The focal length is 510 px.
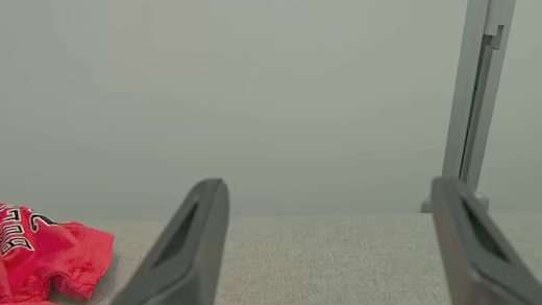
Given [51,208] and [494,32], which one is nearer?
[494,32]

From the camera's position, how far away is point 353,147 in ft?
2.366

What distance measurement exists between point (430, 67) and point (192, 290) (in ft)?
2.137

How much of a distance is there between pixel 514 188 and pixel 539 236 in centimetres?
38.0

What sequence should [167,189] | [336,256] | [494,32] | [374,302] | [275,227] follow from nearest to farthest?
[374,302]
[336,256]
[275,227]
[494,32]
[167,189]

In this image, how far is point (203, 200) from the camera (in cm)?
9.8

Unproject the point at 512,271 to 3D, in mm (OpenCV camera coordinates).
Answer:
(36, 18, 73)

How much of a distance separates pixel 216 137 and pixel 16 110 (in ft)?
0.831

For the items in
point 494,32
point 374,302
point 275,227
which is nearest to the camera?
point 374,302

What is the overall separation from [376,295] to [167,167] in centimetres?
45.0

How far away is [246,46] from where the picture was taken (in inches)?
26.23

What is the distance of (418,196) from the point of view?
751 mm

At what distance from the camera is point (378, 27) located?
0.656 metres

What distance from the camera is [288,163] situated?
28.72 inches

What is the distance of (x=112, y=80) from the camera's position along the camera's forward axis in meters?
0.684

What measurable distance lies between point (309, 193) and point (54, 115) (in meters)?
0.353

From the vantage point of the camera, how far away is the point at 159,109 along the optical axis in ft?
2.292

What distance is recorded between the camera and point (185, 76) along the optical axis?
68.1cm

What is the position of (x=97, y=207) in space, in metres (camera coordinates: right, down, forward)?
(-0.240, 0.077, 0.753)

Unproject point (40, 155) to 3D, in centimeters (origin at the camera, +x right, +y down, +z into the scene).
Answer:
(-30.3, 0.4, 72.3)

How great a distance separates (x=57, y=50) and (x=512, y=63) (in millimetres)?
600
